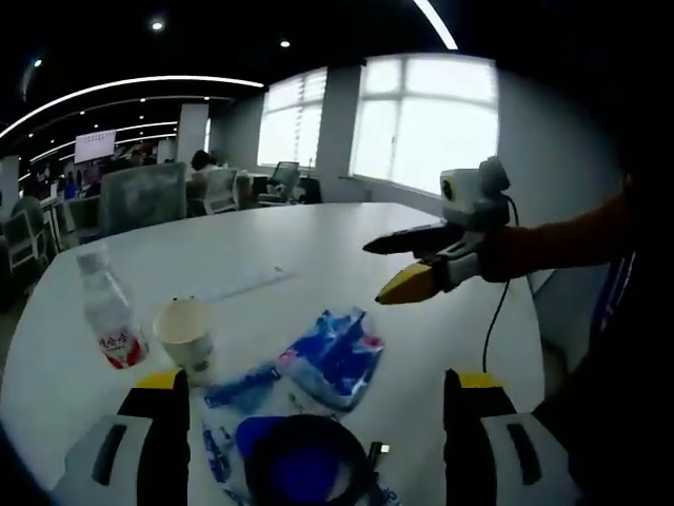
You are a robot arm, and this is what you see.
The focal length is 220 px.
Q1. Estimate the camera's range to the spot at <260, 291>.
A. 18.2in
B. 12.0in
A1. A. 18.2in

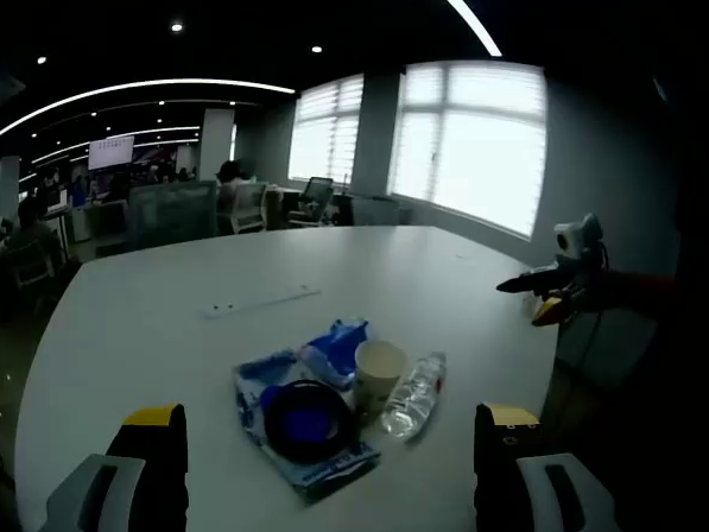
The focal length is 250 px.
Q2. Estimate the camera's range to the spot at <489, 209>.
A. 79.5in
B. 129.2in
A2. A. 79.5in

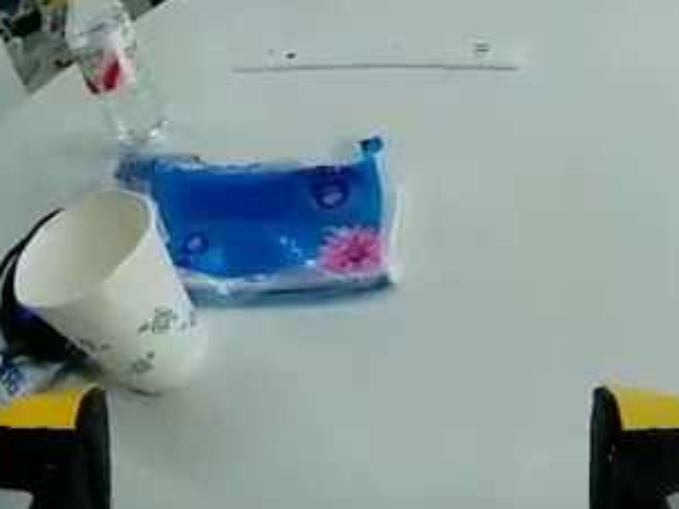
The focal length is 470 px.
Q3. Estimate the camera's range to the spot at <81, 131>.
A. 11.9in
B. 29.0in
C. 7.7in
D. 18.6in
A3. D. 18.6in

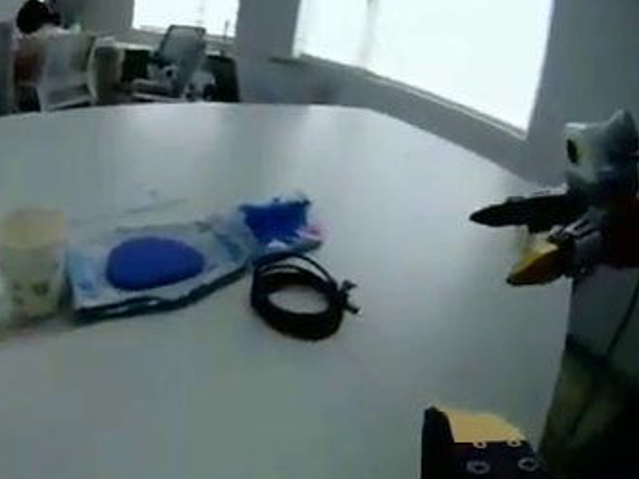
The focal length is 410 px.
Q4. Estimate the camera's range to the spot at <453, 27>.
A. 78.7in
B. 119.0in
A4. A. 78.7in

